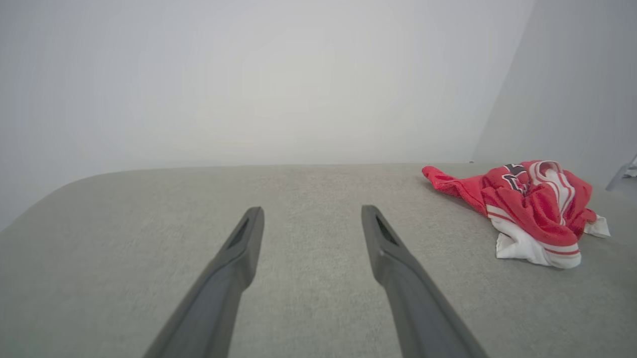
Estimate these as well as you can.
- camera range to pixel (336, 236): 29.2 centimeters
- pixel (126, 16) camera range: 39.4 centimeters
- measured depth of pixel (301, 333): 20.3 centimeters
